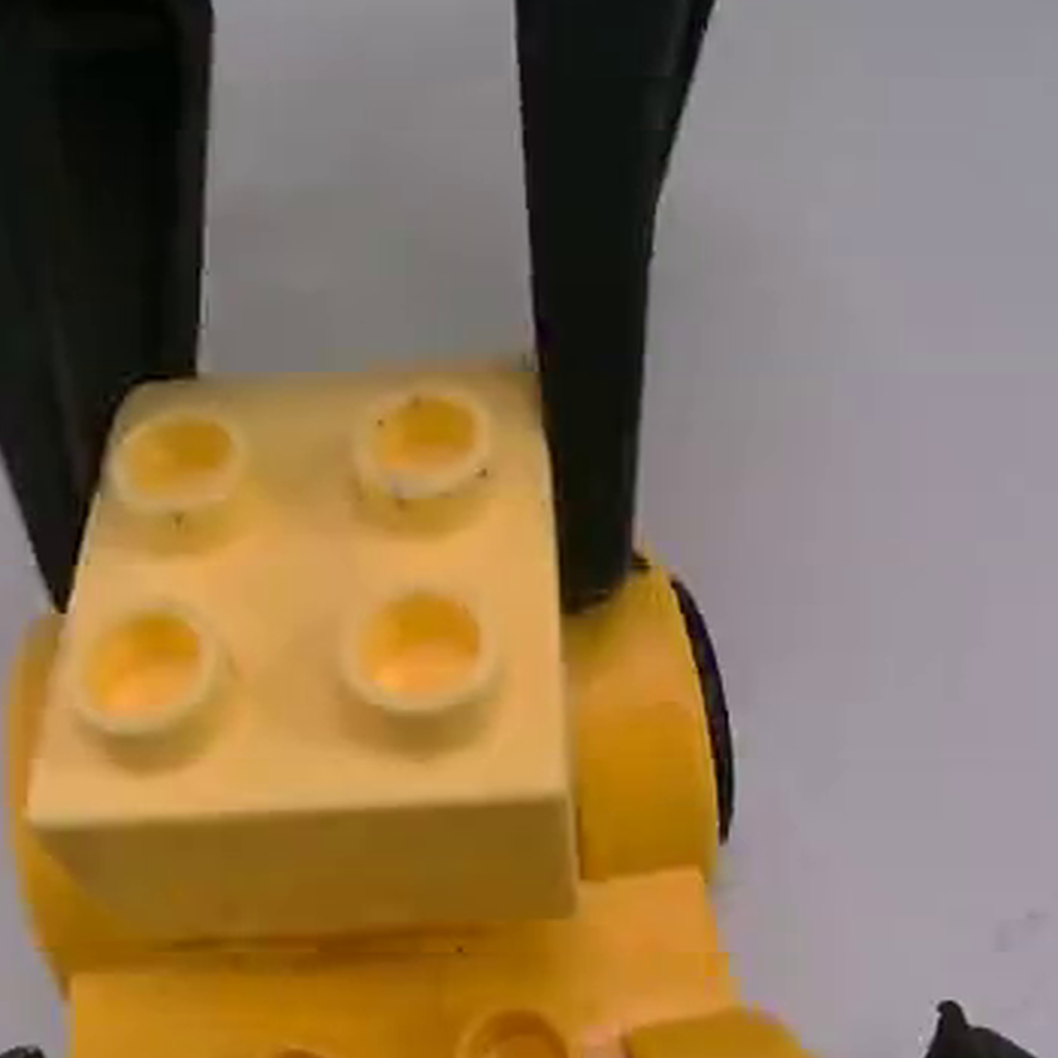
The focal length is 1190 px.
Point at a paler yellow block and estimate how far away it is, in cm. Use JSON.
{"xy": [312, 663], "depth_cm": 7.4}
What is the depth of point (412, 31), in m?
0.220
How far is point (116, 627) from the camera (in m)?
0.074
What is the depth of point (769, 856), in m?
0.119
